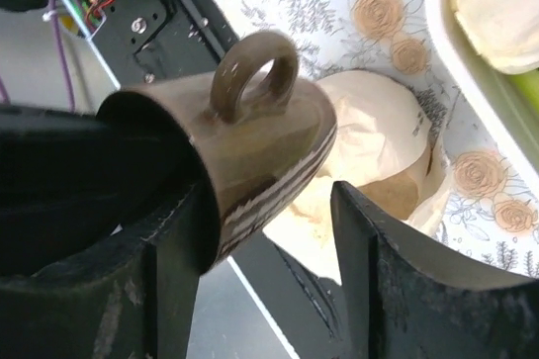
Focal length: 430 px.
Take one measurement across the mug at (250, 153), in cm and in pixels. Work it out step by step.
Real size ≈ 5.6 cm
Opposite edges: (192, 76), (288, 203)
Size in pixels = √((288 - 192)² + (203 - 76)²) = 159 px
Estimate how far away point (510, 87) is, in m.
0.26
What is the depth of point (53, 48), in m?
0.51
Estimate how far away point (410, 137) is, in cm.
25.1
